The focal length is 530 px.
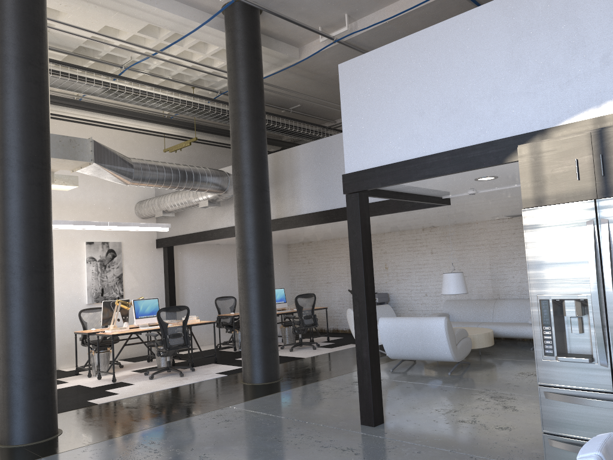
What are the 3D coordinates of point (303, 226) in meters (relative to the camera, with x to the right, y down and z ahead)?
(-0.04, -0.19, 8.30)

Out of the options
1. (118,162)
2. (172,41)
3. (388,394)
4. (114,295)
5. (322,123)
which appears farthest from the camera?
(322,123)

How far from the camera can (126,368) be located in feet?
30.7

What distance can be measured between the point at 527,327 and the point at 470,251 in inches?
88.3

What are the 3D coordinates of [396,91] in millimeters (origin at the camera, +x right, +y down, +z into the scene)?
(812, -1322, 4782)

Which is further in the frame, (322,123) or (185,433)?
(322,123)

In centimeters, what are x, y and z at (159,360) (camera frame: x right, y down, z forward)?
(-252, 209, 909)

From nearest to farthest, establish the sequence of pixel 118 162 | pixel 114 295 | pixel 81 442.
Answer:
pixel 81 442 → pixel 118 162 → pixel 114 295

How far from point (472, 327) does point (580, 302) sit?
603cm

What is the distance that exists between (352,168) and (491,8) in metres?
1.79

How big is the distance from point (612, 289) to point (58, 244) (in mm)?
9333

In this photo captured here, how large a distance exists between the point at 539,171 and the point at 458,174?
1.63 metres

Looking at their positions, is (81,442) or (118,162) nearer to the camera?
(81,442)

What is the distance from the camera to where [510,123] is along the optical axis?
406cm

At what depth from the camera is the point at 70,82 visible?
8165 mm

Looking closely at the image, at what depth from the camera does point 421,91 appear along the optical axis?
4.61 meters

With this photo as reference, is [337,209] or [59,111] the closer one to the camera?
[337,209]

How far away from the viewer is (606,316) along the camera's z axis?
3.00 metres

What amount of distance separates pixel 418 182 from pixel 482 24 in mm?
1565

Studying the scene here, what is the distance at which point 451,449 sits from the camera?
13.7 feet

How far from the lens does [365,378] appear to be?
4983 mm

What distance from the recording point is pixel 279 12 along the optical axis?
24.6ft

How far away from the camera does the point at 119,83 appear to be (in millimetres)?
9009
